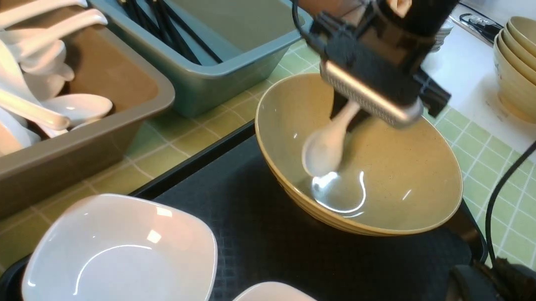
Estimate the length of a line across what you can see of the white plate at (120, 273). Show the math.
Physical span ≈ 12.6 cm
Edge pixels: (34, 250), (207, 299)
Apparent span = √((207 - 34)² + (299 - 250)²) = 180 px
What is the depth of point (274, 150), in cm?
45.2
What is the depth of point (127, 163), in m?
0.443
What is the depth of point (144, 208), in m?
0.377
